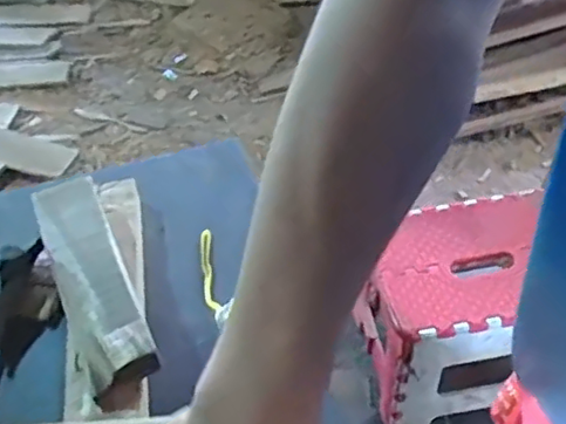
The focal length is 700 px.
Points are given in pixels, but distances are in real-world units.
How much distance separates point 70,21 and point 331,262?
2.498 metres

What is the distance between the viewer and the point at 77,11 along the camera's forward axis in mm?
2556

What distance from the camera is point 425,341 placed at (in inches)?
31.70

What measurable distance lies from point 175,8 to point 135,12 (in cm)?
14.8

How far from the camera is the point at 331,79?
1.015 feet

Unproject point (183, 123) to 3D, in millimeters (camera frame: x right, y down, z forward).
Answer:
(-306, -272, 2134)

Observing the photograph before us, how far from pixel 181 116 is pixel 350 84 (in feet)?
6.309

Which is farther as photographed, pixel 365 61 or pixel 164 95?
pixel 164 95

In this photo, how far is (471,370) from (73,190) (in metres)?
0.516

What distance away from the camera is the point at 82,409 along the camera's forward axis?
2.008 feet

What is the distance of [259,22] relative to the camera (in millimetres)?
2431

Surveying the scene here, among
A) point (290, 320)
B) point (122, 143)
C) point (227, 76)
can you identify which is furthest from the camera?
point (227, 76)

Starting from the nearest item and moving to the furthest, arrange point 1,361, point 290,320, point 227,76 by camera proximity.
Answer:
point 290,320
point 1,361
point 227,76

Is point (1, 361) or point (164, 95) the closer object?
point (1, 361)

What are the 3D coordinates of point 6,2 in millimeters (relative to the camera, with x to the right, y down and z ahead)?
(-1058, -800, 2655)

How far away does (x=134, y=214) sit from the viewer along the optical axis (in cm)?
76.8

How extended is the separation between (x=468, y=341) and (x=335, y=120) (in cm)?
57.8

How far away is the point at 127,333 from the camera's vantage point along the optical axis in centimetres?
60.7

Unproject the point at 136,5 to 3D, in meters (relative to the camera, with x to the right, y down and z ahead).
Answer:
(-0.547, -0.772, 2.594)

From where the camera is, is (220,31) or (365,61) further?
(220,31)

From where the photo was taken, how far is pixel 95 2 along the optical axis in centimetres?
257.6

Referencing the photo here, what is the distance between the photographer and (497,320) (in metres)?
0.809

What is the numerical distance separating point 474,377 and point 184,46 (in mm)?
1799
